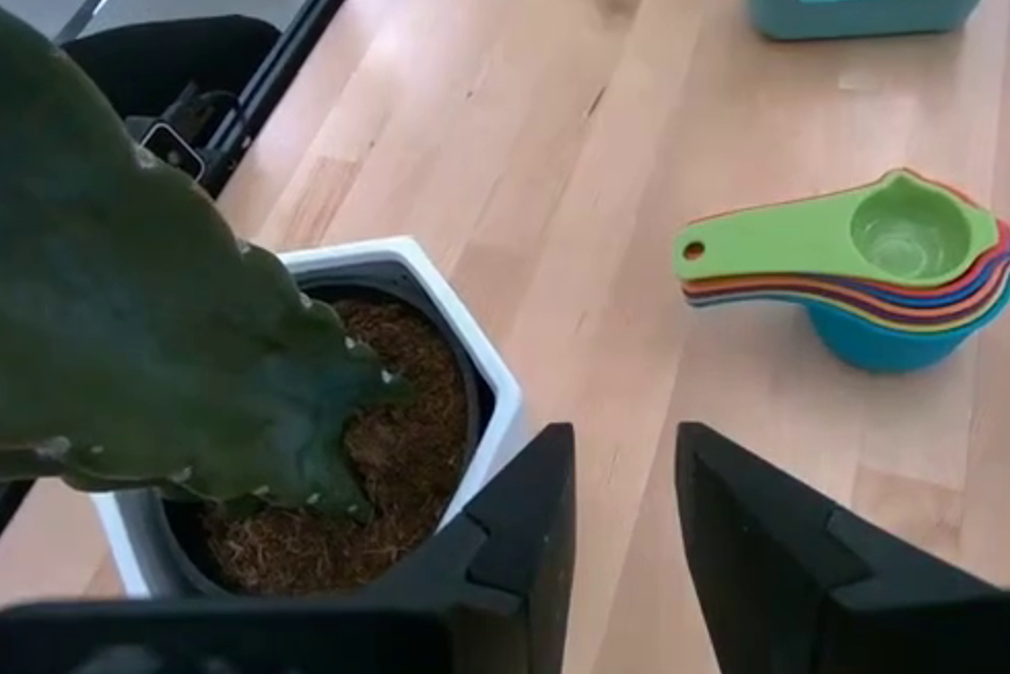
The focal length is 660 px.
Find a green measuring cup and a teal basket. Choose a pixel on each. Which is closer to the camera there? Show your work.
Green measuring cup: at (895, 231), depth ≈ 28.8 cm
Teal basket: at (809, 5), depth ≈ 40.1 cm
Comparison: 28.8 < 40.1
Closer to the camera: green measuring cup
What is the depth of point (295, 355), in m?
0.164
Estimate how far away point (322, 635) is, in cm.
3.2
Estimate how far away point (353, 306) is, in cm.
23.8
